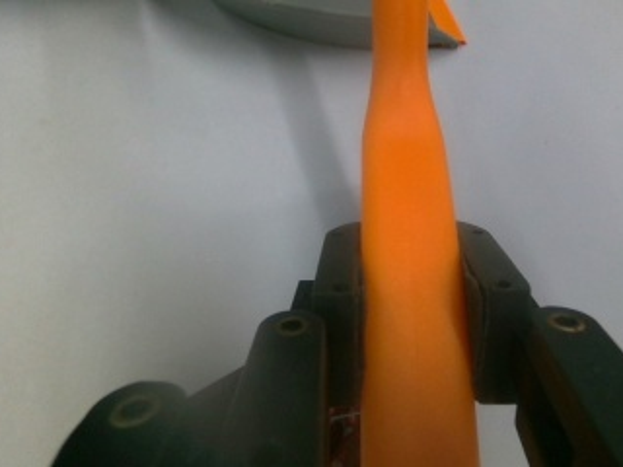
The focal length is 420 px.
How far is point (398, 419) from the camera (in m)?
0.073
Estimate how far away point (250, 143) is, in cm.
18.5
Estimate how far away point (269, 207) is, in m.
0.171
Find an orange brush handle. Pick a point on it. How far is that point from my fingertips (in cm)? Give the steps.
Where the fingertips would meet: at (400, 257), depth: about 11.2 cm
Orange brush handle: at (417, 395), depth: about 7.4 cm
Ahead = object depth - fingertip depth = 7.4 - 11.2 = -3.8 cm
Right of the fingertips: about 0.0 cm
Down from the fingertips: about 2.2 cm
Distance = sqrt(ahead^2 + right^2 + down^2) = sqrt((-3.8)^2 + 0.0^2 + 2.2^2) = 4.4 cm
